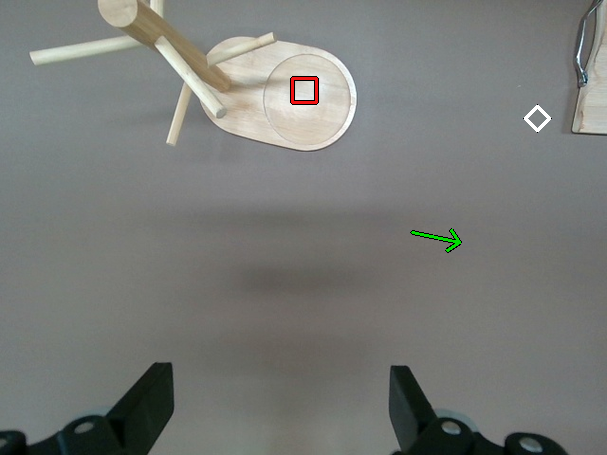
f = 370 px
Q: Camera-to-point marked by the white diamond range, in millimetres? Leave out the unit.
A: 514
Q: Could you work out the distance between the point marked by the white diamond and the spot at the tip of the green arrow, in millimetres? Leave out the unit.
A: 203
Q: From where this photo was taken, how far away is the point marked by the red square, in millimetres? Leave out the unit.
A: 501
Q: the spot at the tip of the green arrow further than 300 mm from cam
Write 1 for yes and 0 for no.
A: 1
